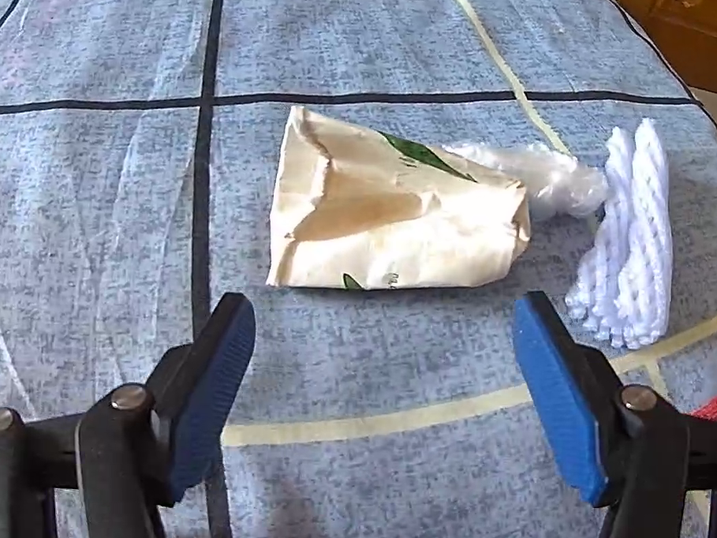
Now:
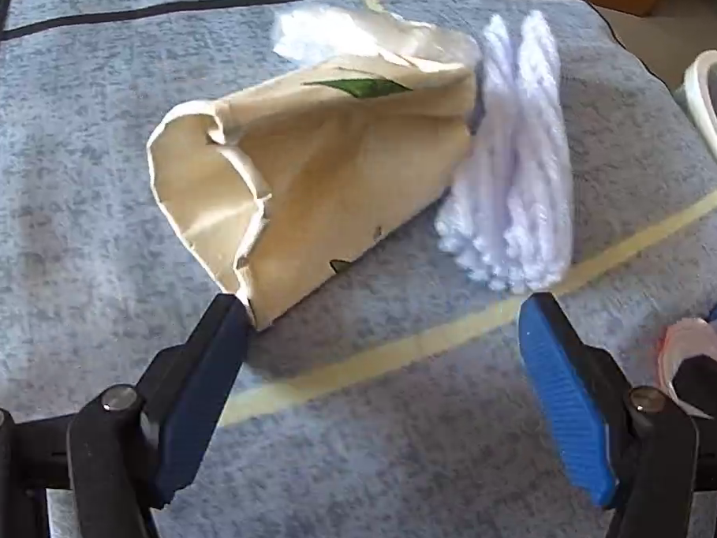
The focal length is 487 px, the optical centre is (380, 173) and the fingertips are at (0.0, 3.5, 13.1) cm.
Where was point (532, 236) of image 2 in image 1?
[634, 302]
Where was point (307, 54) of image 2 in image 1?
[484, 152]
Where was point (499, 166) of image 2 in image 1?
[614, 250]
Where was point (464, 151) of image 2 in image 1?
[592, 241]
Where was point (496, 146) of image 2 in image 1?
[612, 233]
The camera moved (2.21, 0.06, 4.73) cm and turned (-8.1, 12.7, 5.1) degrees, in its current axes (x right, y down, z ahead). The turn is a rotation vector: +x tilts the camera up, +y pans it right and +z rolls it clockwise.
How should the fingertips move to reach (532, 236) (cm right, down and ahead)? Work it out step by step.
Match in image 1: (634, 302)
Lens distortion: too large to triangulate
Depth by eye ≈ 13.8 cm
Right of the camera ≈ 4.5 cm
Down from the camera ≈ 1.8 cm
From the fingertips = (right, down, depth) - fingertips = (4.5, 1.8, 13.8) - (0.0, 3.5, 13.1) = (4.5, -1.7, 0.7) cm
If I closed now, would that point be between the fingertips? maybe
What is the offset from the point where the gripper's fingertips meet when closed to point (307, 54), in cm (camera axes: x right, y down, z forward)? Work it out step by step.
Match in image 1: (484, 152)
Lens distortion: small
Corrected for the turn = (484, 152) rotated by (8.1, -12.7, -5.1) degrees = (370, 79)
Parallax in x = 370 - 307 = 63 px
Pixels from centre = 370 - 380 = -10 px
Depth = (focal length × move right - pixels from centre × move ahead) / parallax = (487 × 2.21 - (-10) × 4.73) / 63 = (1076.27 - (-47.3)) / 63 = 1123.57 / 63 = 17.8 cm
Right of the camera ≈ -2.8 cm
Down from the camera ≈ -4.5 cm
From the fingertips = (right, down, depth) - fingertips = (-2.8, -4.5, 17.8) - (0.0, 3.5, 13.1) = (-2.8, -8.0, 4.7) cm
If I closed now, would that point be between the fingertips? no
